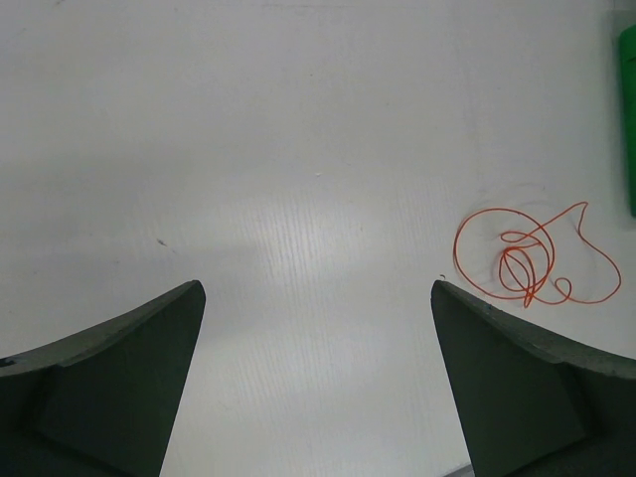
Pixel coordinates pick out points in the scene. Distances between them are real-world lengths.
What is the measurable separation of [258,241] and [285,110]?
110mm

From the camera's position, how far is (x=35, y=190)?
263 mm

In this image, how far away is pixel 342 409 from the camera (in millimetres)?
343

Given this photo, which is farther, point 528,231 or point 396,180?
point 528,231

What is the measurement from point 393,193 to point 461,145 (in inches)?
3.59

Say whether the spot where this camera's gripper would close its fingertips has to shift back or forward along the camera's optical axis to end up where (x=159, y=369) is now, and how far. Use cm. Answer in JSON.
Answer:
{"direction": "back", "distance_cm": 3.9}

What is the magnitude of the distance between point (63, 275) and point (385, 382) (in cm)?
27.5

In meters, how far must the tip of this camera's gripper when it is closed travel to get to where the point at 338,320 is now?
0.197

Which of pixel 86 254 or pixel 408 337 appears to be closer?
pixel 86 254

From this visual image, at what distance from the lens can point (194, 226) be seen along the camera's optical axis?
0.976ft

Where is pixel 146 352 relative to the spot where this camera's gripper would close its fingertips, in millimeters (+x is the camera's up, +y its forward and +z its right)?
(-11, -48, -44)

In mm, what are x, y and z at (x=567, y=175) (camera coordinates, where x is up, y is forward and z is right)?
(77, 428, 275)

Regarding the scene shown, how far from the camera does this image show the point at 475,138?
385 mm

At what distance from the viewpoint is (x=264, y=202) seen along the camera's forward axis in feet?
1.035

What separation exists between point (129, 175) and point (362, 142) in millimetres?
190

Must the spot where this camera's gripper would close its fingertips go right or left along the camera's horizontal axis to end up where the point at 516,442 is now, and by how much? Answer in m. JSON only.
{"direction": "right", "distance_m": 0.045}

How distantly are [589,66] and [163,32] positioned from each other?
449mm

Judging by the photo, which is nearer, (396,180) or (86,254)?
(86,254)

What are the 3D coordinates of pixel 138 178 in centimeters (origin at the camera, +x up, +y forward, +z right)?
(4.8, 28.4, -13.3)

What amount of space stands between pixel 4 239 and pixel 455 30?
416 millimetres

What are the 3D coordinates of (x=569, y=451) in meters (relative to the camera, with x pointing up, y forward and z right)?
(-0.037, 0.068, 0.044)

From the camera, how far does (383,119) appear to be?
0.350 meters

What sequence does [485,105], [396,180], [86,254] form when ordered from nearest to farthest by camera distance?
1. [86,254]
2. [396,180]
3. [485,105]

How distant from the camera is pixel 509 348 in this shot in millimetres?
89

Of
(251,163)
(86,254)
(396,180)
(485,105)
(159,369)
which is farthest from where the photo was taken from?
(485,105)

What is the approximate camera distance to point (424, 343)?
0.370 metres

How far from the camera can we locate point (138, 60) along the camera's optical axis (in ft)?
0.927
